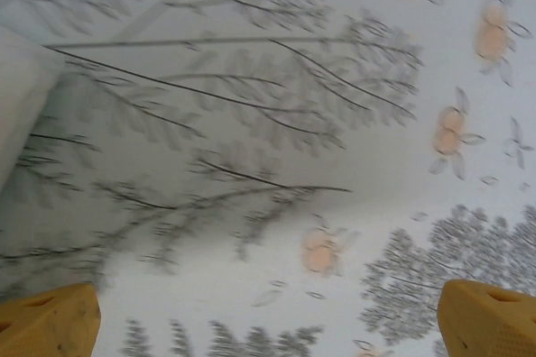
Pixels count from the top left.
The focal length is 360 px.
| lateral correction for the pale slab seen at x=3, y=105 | Left |
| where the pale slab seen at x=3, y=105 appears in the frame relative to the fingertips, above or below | Above |
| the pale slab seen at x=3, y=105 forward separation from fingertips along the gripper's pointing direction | 0.9 centimeters |
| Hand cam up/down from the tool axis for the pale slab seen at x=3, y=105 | Up |
